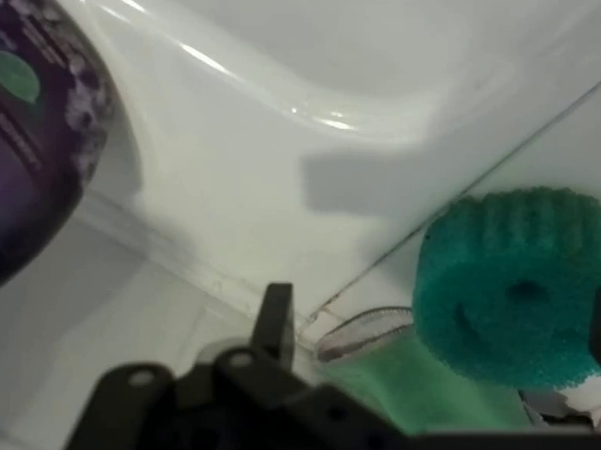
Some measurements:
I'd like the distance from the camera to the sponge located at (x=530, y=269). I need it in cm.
20.7 cm.
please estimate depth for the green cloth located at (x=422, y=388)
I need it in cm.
29.5 cm.
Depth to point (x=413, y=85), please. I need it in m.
0.222 m.
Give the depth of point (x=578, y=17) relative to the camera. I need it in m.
0.186 m.
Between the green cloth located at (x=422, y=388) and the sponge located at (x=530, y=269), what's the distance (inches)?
4.5 in.
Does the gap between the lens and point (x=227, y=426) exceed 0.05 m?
Yes.
